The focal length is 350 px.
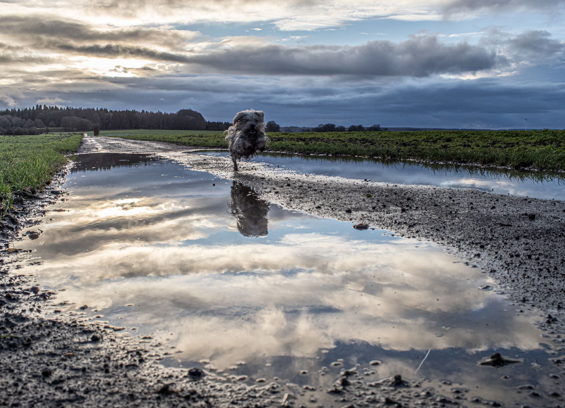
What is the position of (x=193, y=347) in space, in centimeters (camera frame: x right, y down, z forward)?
(-81, 131, 322)

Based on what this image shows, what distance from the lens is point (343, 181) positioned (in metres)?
13.4

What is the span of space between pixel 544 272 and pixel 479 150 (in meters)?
21.6

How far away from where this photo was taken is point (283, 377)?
2.85 m

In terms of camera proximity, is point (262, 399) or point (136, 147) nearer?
point (262, 399)

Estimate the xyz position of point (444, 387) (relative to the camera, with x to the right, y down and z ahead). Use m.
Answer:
(1.27, 1.44, 2.77)

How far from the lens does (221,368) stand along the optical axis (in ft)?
9.66

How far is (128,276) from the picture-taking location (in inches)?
188

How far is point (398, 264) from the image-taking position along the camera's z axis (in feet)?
17.1

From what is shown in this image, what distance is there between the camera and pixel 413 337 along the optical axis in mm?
3410

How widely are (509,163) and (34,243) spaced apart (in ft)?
67.6

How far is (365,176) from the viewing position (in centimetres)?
1555

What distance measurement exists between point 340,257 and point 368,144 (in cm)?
3011

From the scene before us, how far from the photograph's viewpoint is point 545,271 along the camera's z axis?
4926 millimetres

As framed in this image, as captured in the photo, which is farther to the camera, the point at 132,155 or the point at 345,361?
the point at 132,155

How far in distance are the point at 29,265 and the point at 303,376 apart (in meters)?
4.54

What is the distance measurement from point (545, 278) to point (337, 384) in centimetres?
364

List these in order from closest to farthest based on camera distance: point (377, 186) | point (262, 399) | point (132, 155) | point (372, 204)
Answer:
point (262, 399)
point (372, 204)
point (377, 186)
point (132, 155)

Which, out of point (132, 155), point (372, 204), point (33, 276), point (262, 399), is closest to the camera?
point (262, 399)

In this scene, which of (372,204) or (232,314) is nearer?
(232,314)

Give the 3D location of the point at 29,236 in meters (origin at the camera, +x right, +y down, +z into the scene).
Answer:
(-4.80, 0.61, 6.70)

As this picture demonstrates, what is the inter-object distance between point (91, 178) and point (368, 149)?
752 inches

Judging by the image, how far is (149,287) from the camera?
4422mm
